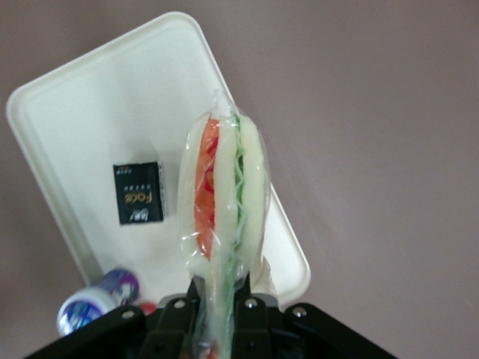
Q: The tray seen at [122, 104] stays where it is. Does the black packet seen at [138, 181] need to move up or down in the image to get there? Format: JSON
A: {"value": "up"}
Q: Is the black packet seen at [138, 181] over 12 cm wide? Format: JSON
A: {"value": false}
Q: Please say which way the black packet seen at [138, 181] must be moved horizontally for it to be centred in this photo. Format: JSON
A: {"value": "right"}
